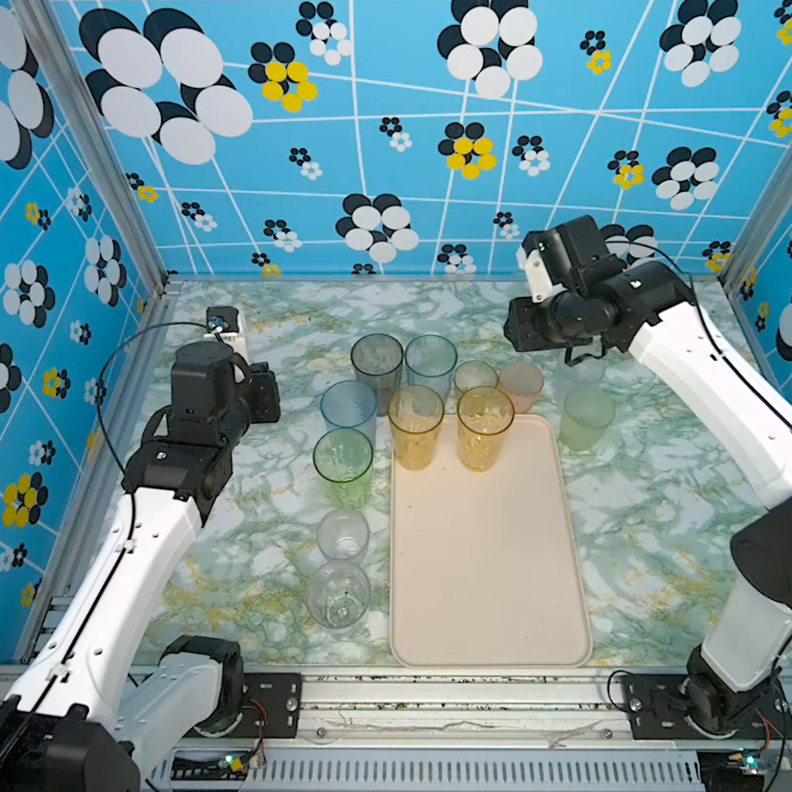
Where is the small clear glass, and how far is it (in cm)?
(343, 533), 89.0 cm
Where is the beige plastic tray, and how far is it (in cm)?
(483, 566), 85.7 cm
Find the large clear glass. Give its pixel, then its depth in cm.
(338, 592), 83.8 cm
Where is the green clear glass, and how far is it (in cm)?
(343, 467), 83.6 cm
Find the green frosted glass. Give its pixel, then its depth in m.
(581, 432), 0.977 m
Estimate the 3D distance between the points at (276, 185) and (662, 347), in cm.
79.7
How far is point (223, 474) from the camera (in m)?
0.584
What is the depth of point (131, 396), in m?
1.080
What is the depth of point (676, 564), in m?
0.865
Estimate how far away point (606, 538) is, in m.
0.892
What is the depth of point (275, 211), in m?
1.146
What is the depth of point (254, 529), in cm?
90.3
